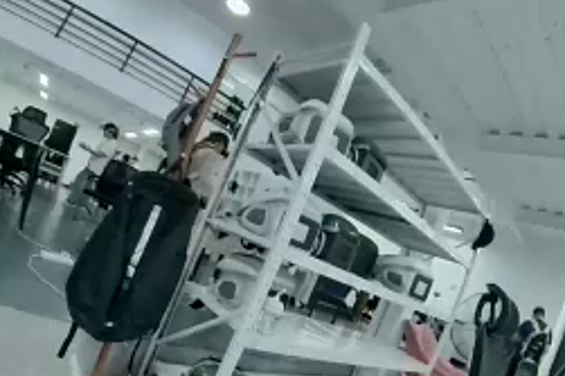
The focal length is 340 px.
Could you tell me the width of the backpack at (142,235)? Roughly is fine. -> Approx. 12 inches.
How far back from the lens is the backpack at (142,235)? Roughly is fine. -> Approx. 45 inches.
